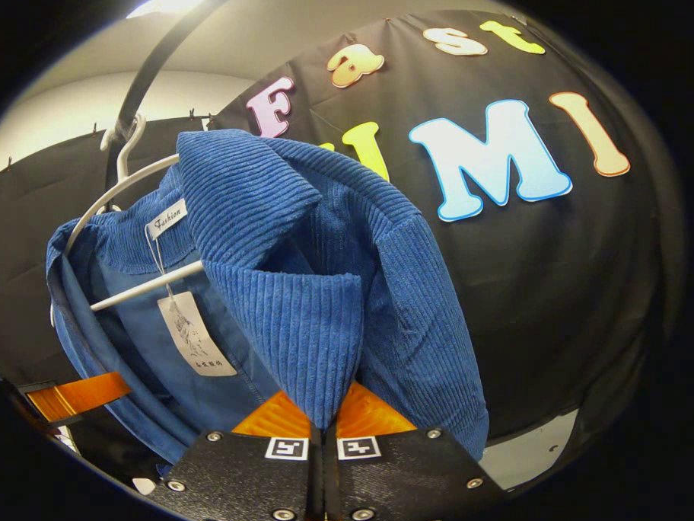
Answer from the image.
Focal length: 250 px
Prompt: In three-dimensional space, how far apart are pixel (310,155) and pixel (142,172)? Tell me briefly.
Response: approx 0.148 m

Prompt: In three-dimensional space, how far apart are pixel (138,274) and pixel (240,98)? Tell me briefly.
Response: approx 1.274 m

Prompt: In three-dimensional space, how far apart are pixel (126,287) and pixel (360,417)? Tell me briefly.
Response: approx 0.220 m

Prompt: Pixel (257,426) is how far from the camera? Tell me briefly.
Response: Close to 0.072 m.

